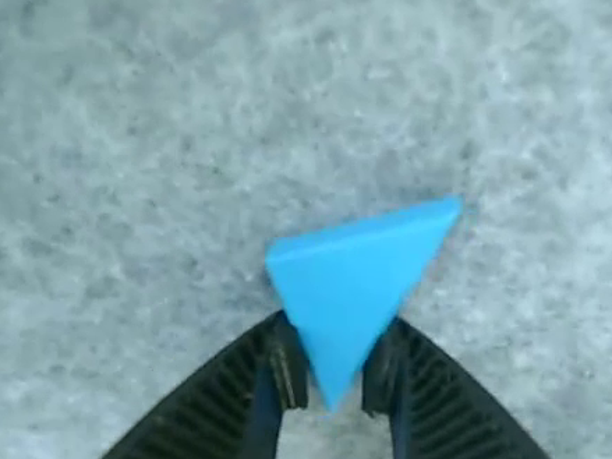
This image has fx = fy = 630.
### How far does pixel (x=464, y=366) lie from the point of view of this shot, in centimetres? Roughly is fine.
Its depth is about 12 centimetres.

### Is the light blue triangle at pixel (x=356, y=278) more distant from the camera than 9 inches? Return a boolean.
False

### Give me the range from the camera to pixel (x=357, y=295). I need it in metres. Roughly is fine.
0.11 metres from the camera.

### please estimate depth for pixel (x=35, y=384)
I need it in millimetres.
Roughly 132 millimetres.

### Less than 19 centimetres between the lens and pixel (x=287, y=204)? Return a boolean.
True

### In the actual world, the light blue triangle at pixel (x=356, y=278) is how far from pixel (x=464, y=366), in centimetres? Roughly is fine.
approx 3 centimetres

